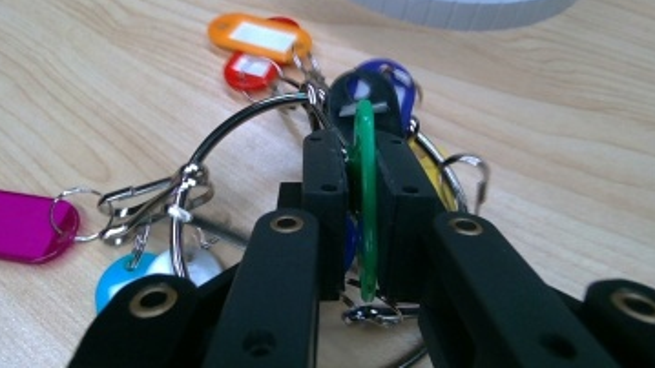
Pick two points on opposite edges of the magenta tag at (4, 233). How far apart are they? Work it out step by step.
Physical size ≈ 2.3 cm
Edges: (1, 259), (11, 191)
Size in the image = sqrt((11 - 1)^2 + (259 - 191)^2) = 69 px
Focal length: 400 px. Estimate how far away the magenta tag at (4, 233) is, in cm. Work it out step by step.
Distance = focal length * physical size / size in the image = 400 * 2.3 / 69 = 13.3 cm
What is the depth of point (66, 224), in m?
0.127
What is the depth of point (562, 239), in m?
0.131
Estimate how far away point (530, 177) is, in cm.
14.3
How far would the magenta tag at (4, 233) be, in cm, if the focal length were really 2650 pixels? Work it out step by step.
Distance = focal length * physical size / size in the image = 2650 * 2.3 / 69 = 88.3 cm
